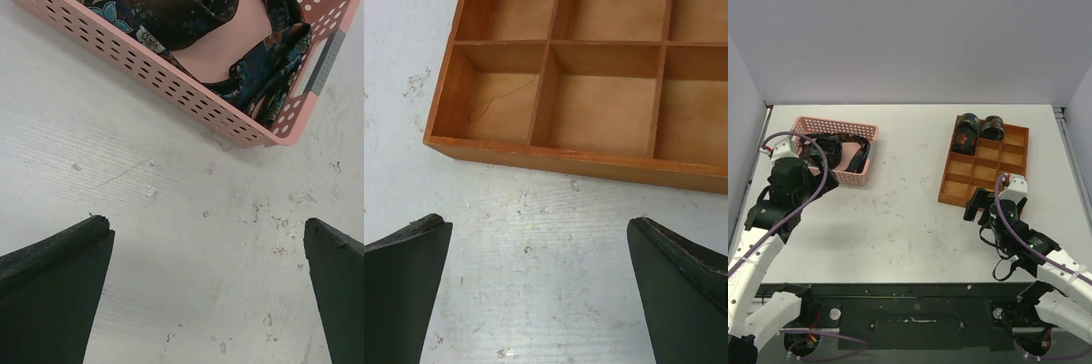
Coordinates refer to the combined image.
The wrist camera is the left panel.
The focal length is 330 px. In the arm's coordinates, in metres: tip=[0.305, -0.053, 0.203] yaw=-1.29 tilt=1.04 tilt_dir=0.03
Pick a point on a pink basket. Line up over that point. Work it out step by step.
Pink basket: pixel (148, 68)
Going straight down, the gripper lands at: (139, 221)
Gap right in the image ≈ -0.006 m (measured parallel to the ground, though from here the point appears right of the landing spot)
Gap up in the image ≈ 0.136 m
Image right, in the arm's axes = (cos(yaw), sin(yaw)) = (cos(-1.29), sin(-1.29)) = (0.277, -0.961)
Image up, in the arm's axes = (-sin(yaw), cos(yaw)) = (0.961, 0.277)
Move = gap right * image right + gap up * image up = -0.006 * (0.277, -0.961) + 0.136 * (0.961, 0.277) = (0.129, 0.043) m
Goal = tip + move = (0.305, -0.053) + (0.129, 0.043) = (0.434, -0.010) m
Distance to move = sqrt(0.129^2 + 0.043^2) = 0.136 m
Already lined up (within 0.02 m)? 0.136 >= 0.02, so no
